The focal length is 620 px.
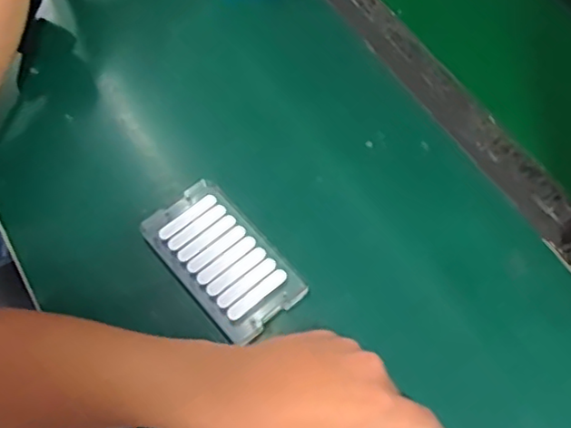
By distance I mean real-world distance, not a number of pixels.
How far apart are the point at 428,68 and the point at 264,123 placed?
0.16 m

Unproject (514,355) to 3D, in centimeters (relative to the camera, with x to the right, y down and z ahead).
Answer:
(16.5, 10.2, 44.1)

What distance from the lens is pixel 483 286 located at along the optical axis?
462mm

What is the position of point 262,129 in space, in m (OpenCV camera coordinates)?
(-0.019, -0.071, 0.521)

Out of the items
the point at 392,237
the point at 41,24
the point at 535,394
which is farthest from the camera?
the point at 41,24

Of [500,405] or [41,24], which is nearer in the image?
[500,405]

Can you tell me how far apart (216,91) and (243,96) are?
0.078 feet

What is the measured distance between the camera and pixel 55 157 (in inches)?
20.45

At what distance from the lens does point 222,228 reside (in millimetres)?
473

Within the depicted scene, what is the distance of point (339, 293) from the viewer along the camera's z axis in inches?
18.29

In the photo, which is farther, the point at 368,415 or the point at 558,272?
the point at 558,272

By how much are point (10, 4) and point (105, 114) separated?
0.350ft

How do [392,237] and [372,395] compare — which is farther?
[392,237]

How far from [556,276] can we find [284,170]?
22.5cm

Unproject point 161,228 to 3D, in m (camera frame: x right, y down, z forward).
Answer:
(-0.094, 0.011, 0.476)

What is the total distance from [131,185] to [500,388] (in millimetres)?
320

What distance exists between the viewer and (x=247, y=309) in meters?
0.45

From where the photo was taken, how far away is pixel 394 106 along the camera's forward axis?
20.77 inches

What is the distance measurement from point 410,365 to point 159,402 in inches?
7.53

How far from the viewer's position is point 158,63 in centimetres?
56.0

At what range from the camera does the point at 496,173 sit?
1.640 ft

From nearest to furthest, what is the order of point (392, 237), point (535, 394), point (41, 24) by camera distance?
point (535, 394), point (392, 237), point (41, 24)

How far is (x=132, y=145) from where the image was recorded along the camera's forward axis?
52.1 cm
